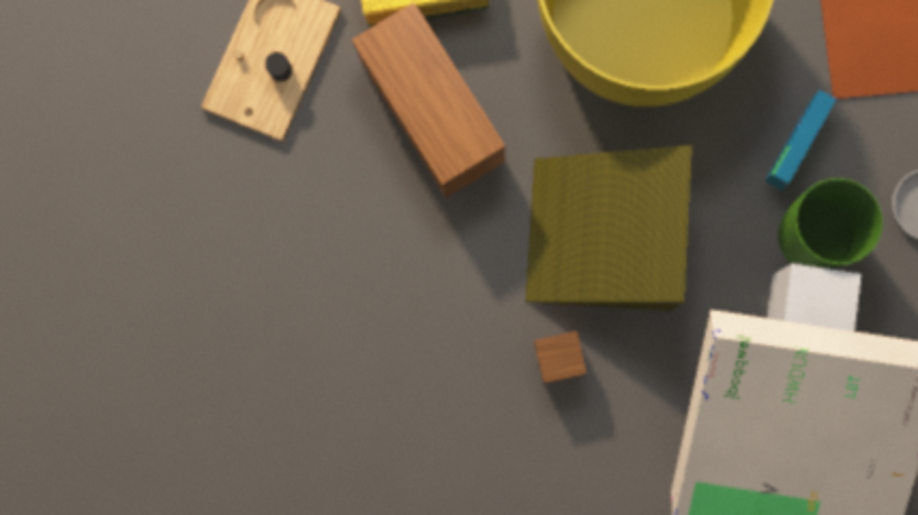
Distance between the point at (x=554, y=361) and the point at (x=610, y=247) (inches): 4 inches
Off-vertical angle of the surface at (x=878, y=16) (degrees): 90°
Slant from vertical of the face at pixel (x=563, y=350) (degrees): 90°
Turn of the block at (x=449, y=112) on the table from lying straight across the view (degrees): 58°
